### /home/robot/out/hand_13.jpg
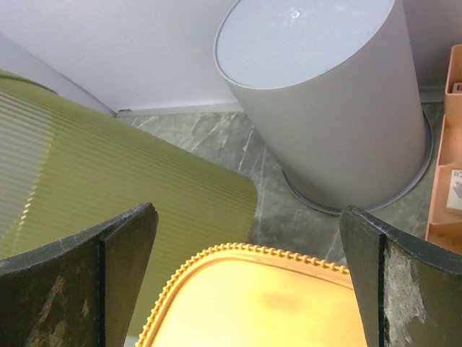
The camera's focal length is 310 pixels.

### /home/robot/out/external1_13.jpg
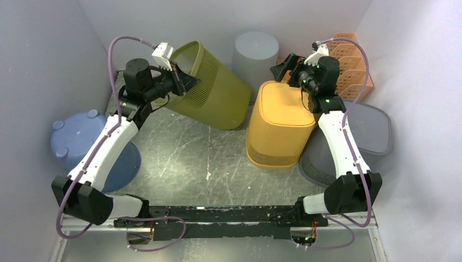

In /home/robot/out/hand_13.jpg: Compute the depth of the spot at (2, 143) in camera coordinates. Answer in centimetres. The spot at (2, 143) sits 29.0 centimetres from the camera.
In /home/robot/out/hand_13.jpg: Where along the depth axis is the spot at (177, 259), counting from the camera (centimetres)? The spot at (177, 259) has a depth from the camera of 32.8 centimetres.
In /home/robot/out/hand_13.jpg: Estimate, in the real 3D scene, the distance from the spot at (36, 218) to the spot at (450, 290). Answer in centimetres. The real-world distance between the spot at (36, 218) and the spot at (450, 290) is approximately 32.0 centimetres.
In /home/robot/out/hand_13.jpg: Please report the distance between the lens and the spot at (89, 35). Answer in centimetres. The z-distance from the camera to the spot at (89, 35) is 66.2 centimetres.
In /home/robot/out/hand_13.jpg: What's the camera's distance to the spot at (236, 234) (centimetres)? The distance from the camera to the spot at (236, 234) is 35.1 centimetres.
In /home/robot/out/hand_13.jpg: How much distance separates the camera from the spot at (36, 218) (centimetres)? The distance between the lens and the spot at (36, 218) is 29.5 centimetres.
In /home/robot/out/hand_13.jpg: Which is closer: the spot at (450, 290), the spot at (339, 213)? Comparing the spot at (450, 290) and the spot at (339, 213), the smaller distance from the camera belongs to the spot at (450, 290).
